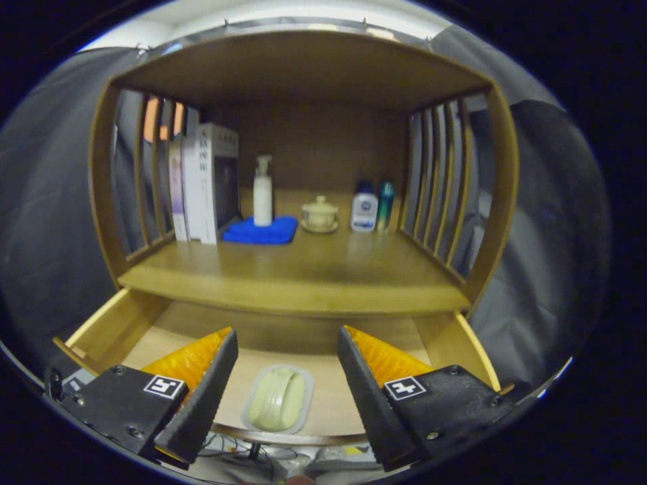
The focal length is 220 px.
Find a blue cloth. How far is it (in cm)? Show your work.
Position in the image: (243, 233)
Edges: (226, 230), (294, 230)
Apparent span = 294 - 226 = 68 px
True span: about 14.2 cm
Depth = focal length * true span / apparent span = 220 * 14.2 / 68 = 45.9 cm
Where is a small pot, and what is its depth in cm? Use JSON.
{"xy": [318, 211], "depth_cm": 46.2}
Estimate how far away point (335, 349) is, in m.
0.287
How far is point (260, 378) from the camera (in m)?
0.232
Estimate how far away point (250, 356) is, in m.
0.275
